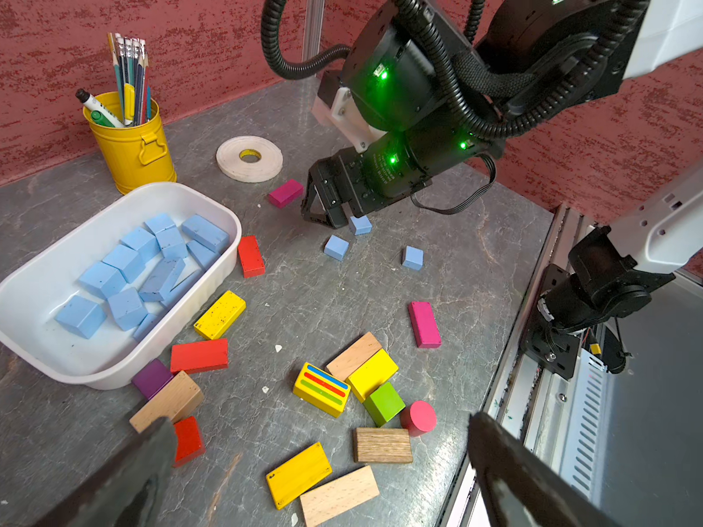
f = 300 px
Query: With the camera turned upside down around its lens axis, which side of the red block located at [197, 357] would the magenta rectangular block located at [428, 339] be on, right or left?
Result: left
Query: To shift a digital zoom from framing the red block located at [197, 357] to framing the blue cube located at [83, 315], which horizontal direction must the view pan in the image, right or left?
Result: left
Query: Which direction, right or left, do you sweep the magenta rectangular block located at [428, 339] to get it closer to the gripper, as the camera sees it?
Result: left
